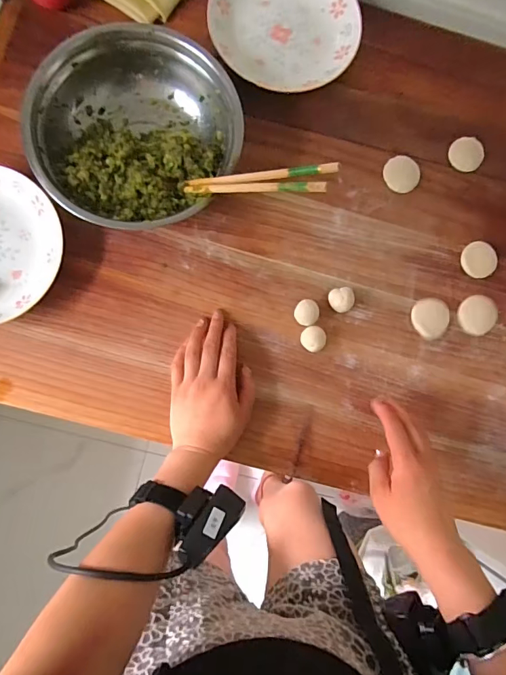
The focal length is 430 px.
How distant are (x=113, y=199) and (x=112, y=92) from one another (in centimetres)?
14.3

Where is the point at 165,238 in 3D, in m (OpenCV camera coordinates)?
(-0.102, -0.115, 0.501)

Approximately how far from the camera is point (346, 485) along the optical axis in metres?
0.50

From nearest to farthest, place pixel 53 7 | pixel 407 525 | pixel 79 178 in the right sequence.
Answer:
pixel 407 525
pixel 79 178
pixel 53 7

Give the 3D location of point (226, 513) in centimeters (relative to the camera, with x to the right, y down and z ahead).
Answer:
(-2.4, 15.8, 38.8)

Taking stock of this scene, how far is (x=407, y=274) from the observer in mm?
523

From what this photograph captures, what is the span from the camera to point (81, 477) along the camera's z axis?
1.34 meters

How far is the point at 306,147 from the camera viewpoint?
51.9 centimetres

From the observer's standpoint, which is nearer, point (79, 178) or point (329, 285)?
point (79, 178)

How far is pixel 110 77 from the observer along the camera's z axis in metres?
0.49

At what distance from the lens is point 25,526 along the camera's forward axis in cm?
130.9

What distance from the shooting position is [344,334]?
51.1 centimetres

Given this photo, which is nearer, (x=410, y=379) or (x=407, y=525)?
(x=407, y=525)

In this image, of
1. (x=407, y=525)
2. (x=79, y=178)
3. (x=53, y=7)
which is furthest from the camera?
(x=53, y=7)

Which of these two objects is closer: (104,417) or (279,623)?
(279,623)

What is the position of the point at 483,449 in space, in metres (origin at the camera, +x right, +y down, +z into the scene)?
(0.278, 0.134, 0.517)

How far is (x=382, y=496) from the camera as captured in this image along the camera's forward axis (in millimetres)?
406

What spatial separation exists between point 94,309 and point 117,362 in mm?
65

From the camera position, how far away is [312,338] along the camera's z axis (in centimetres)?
48.9

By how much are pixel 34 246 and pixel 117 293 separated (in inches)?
4.11

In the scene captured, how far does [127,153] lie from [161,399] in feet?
0.89

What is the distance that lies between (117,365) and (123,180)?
0.659 feet

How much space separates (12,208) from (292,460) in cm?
42.4
